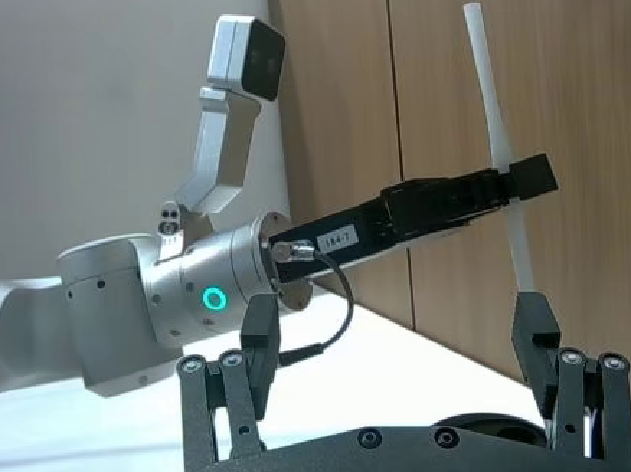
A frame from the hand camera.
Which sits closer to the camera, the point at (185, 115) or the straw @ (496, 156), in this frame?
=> straw @ (496, 156)
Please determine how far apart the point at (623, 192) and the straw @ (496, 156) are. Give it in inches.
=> 7.2
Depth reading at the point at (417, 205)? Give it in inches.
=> 10.0
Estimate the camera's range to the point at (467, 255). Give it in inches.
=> 22.9
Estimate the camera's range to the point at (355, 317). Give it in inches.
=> 30.4
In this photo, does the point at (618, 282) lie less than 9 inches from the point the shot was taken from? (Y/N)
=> N
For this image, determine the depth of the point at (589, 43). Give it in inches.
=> 15.5
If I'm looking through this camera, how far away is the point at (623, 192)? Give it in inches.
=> 15.6
